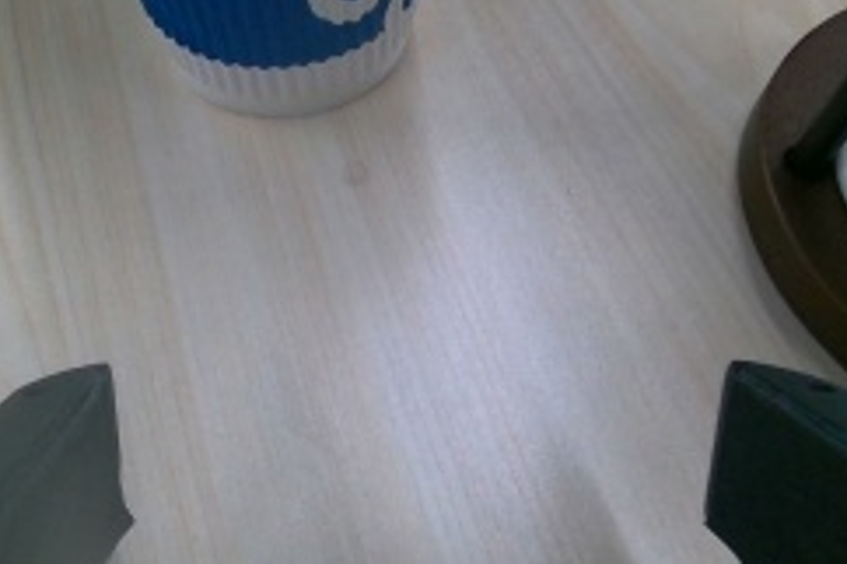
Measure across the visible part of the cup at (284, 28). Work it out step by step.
True size ~ 5.1 cm
Edge pixels: (155, 28), (407, 28)
Size in the image = 407 - 155 = 252 px
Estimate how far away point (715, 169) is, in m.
0.15
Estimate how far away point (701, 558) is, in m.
0.12
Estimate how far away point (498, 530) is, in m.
0.12
